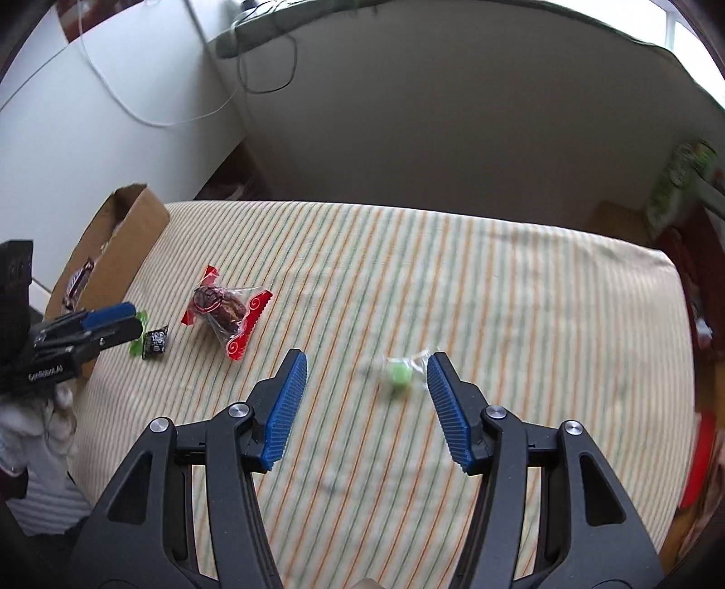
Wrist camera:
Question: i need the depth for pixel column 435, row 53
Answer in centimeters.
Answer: 35.6 centimeters.

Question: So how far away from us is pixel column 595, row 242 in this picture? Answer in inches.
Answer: 6.8 inches.

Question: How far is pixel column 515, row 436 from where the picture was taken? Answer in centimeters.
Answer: 6.2 centimeters.

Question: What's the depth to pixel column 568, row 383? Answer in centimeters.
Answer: 13.7 centimeters.

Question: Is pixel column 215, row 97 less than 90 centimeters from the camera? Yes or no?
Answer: Yes.

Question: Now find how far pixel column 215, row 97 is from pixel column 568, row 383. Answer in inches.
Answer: 32.4 inches.

